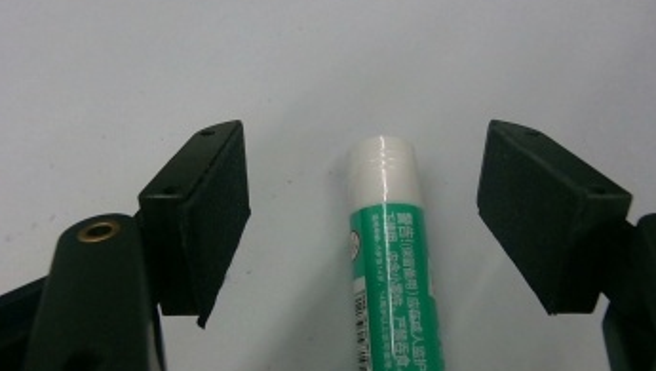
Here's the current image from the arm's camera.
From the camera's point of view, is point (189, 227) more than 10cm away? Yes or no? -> No
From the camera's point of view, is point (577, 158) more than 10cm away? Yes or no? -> No
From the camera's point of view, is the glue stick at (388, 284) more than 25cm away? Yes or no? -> No
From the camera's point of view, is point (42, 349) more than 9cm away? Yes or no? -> No
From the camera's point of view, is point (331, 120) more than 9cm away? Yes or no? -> Yes
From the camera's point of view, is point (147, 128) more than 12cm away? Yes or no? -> Yes
